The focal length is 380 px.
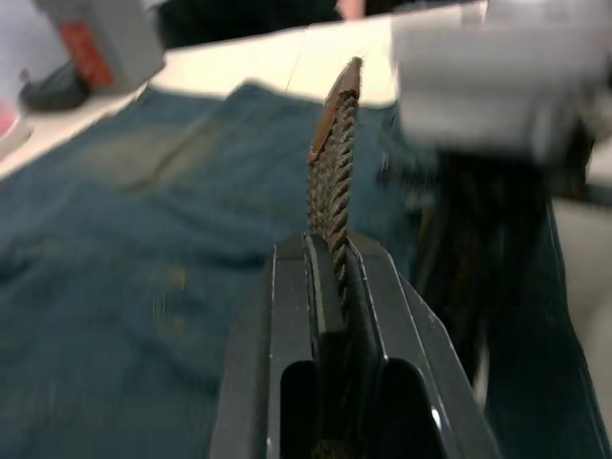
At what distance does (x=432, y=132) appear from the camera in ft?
0.342

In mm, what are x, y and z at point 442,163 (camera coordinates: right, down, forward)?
(50, -24, 135)

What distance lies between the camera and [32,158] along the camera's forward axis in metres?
0.436

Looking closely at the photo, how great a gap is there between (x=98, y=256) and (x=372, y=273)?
0.810ft

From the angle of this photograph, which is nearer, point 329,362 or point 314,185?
point 329,362

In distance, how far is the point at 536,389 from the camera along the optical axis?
0.158 m

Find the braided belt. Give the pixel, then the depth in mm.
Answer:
(338, 183), 83 mm

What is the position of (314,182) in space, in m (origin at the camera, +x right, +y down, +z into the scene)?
(0.003, -0.013, 0.109)

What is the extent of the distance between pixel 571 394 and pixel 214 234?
21.9 cm

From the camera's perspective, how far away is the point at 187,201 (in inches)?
12.00

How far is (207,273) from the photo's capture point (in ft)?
0.785

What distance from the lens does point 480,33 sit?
0.086 meters

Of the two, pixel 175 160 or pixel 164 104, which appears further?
pixel 164 104

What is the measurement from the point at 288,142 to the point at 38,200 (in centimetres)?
23.4

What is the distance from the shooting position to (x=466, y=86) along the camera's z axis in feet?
0.303

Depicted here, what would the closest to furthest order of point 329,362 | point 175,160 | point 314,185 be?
point 329,362 → point 314,185 → point 175,160

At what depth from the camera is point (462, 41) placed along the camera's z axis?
0.089 meters

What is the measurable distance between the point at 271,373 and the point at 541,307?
179 millimetres
